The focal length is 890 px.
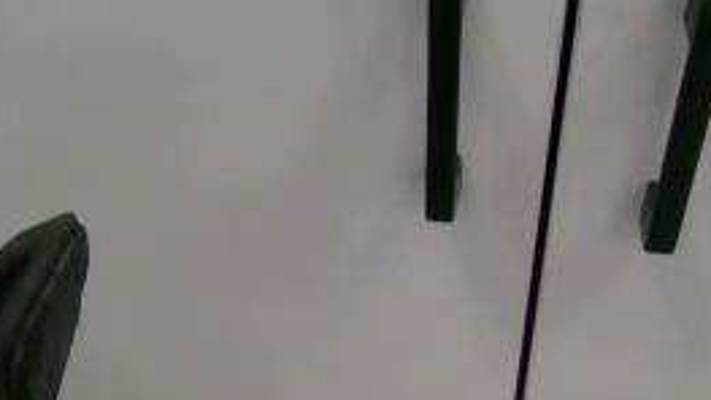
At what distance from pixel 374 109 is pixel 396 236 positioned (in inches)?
2.49

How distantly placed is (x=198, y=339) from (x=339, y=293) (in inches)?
3.29

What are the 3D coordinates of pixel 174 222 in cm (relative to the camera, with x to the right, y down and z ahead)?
(-8.1, 1.1, 39.9)

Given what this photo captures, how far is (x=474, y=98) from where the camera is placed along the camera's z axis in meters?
0.34

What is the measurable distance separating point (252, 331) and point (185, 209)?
0.252 ft

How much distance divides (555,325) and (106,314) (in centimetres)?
22.1

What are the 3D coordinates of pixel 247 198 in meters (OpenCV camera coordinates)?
(-0.047, 0.000, 0.383)

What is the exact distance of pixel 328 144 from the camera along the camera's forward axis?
0.36 metres

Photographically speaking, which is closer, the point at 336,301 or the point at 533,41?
the point at 533,41

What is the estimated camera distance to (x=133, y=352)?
0.46 metres

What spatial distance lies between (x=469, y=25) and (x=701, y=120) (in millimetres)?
87

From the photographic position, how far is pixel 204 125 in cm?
36.5

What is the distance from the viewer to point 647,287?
0.38m

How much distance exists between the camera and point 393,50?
33.0 cm

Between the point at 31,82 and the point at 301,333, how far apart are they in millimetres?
168

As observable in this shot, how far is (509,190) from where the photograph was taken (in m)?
0.36

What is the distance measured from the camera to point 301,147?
363mm

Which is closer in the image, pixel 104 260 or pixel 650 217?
pixel 650 217

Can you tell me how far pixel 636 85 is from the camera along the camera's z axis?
1.059 feet

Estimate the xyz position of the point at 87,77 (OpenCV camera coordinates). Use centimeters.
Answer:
(-10.7, -4.9, 36.0)

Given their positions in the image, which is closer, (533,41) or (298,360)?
(533,41)
